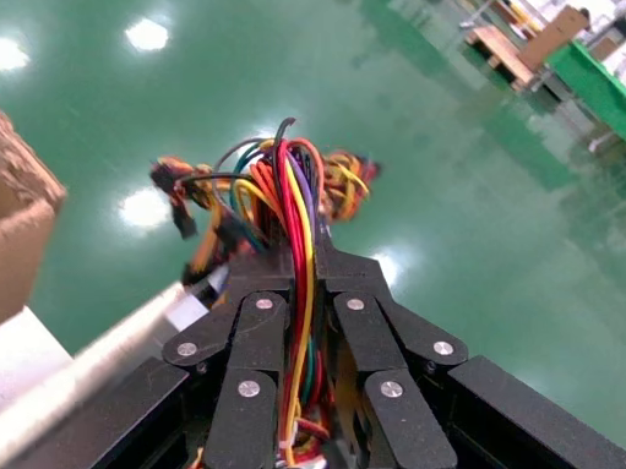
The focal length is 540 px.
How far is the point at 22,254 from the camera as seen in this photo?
0.352 meters

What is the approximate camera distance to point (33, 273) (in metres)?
0.386

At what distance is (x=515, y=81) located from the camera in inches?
200.24

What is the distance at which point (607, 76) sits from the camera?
476.2 cm
